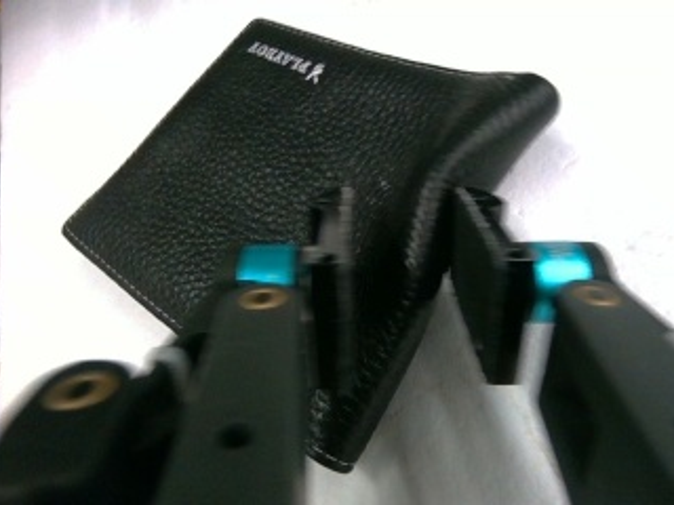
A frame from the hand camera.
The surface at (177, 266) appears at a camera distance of 12 cm.
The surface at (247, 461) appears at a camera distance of 5 cm.
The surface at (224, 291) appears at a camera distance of 8 cm.
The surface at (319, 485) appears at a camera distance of 10 cm.
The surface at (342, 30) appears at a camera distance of 16 cm.
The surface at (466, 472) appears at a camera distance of 10 cm.
